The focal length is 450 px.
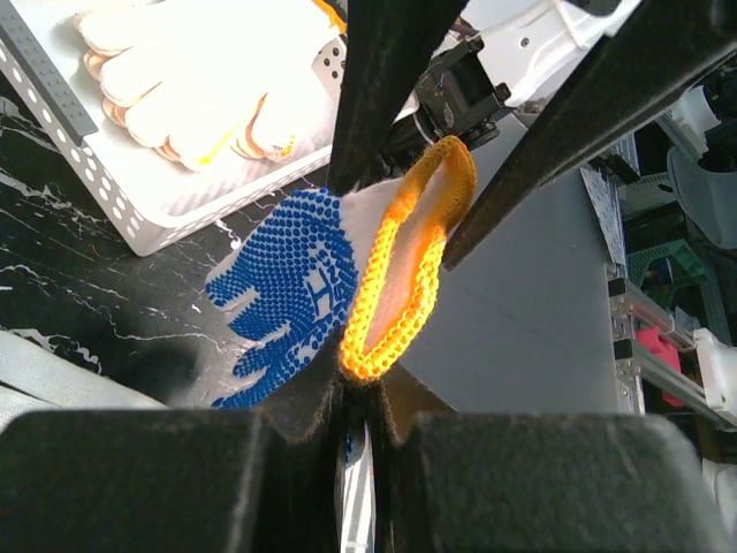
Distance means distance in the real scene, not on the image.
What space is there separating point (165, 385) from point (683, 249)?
10.710 ft

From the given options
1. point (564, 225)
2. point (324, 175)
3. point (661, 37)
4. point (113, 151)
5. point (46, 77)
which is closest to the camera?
point (661, 37)

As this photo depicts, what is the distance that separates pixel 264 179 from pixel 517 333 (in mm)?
388

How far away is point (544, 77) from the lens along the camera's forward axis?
368 mm

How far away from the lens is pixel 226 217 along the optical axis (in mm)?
366

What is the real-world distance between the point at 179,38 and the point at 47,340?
24.3 cm

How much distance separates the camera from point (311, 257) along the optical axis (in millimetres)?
173

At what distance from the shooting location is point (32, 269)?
0.275 meters

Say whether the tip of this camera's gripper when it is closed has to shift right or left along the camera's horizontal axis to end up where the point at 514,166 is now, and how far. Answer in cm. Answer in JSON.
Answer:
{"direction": "right", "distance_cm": 3.3}

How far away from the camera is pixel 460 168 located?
0.121 metres

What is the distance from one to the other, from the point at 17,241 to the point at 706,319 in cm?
345.0

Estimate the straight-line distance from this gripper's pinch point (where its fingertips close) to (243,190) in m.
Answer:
0.175

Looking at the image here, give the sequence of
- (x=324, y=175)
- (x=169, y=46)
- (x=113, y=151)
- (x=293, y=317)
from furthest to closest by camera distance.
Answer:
(x=324, y=175) > (x=169, y=46) > (x=113, y=151) > (x=293, y=317)

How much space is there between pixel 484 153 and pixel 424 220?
0.552 m

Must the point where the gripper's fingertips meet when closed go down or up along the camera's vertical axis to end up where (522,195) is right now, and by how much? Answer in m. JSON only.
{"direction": "up", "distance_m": 0.037}

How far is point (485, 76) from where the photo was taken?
0.382m

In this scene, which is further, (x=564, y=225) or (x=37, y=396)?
(x=564, y=225)

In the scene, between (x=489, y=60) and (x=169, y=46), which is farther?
(x=489, y=60)

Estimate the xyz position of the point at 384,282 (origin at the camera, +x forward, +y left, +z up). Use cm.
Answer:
(10.6, -0.6, -0.1)

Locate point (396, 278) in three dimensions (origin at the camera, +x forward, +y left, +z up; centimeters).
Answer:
(10.6, -0.9, 0.1)

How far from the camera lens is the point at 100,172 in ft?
0.877

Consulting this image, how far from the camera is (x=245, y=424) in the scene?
0.114 feet

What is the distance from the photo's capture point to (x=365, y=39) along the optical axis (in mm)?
95

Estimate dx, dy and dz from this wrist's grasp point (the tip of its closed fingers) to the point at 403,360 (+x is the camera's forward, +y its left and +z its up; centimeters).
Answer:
(28.4, -4.3, -5.7)

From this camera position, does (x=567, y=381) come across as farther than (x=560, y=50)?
Yes

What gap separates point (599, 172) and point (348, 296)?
88.9 centimetres

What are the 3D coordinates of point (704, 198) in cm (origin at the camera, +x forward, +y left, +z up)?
(162.9, -125.8, 29.9)
